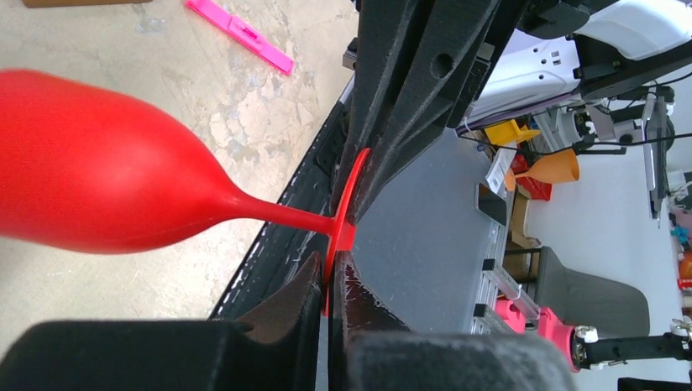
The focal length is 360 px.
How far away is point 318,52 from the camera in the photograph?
59.5 centimetres

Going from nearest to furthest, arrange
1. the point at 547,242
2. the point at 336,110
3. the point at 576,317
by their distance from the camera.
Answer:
the point at 336,110 → the point at 576,317 → the point at 547,242

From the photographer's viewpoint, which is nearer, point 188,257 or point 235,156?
point 188,257

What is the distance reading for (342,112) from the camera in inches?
23.62

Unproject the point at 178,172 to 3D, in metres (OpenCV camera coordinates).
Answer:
(-0.060, -0.008, 0.130)

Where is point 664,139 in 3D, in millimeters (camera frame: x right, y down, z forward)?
(511, -89, 562)

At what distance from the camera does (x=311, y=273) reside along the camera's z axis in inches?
4.64

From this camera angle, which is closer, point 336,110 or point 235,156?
point 235,156

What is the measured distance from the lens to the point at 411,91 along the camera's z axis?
148mm

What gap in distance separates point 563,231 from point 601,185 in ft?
1.41

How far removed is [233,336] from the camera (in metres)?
0.04

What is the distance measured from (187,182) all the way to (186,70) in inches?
14.32

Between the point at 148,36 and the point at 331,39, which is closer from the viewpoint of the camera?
the point at 148,36

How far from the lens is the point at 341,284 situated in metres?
0.11

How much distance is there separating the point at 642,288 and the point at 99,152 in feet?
8.68

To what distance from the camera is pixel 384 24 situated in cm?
14.1

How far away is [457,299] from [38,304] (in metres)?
0.66

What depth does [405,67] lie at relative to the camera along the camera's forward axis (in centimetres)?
15.1

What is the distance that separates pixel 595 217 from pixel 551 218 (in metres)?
0.27

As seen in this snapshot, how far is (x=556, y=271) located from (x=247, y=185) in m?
2.25

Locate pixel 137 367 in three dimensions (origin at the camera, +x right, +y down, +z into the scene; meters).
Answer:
(-0.018, 0.015, 0.031)

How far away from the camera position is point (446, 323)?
690 mm

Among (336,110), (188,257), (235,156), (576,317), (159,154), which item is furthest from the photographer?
(576,317)
